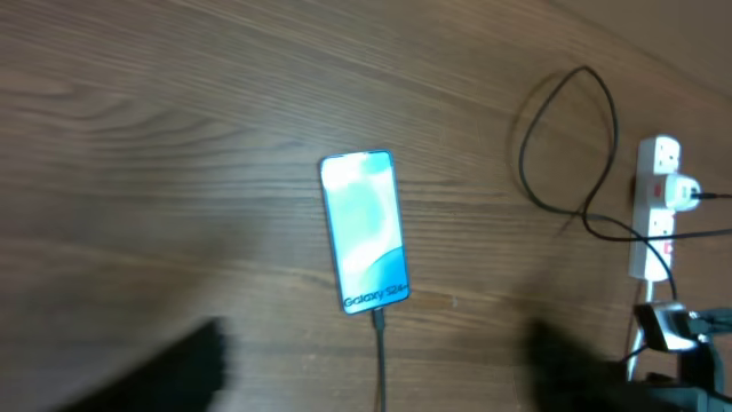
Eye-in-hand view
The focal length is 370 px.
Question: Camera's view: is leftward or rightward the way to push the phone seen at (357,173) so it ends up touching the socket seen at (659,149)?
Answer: rightward

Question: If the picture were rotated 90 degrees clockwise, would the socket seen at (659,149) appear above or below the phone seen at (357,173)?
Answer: below

